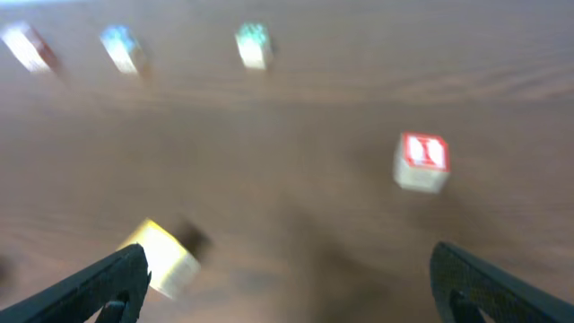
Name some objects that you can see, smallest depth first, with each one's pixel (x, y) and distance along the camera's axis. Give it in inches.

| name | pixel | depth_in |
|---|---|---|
| yellow and white cube | [171, 266] | 7.5 |
| red and white cube | [421, 161] | 8.6 |
| green and white cube | [253, 39] | 13.6 |
| blue and white cube | [124, 50] | 14.5 |
| red and white cube | [22, 39] | 15.8 |

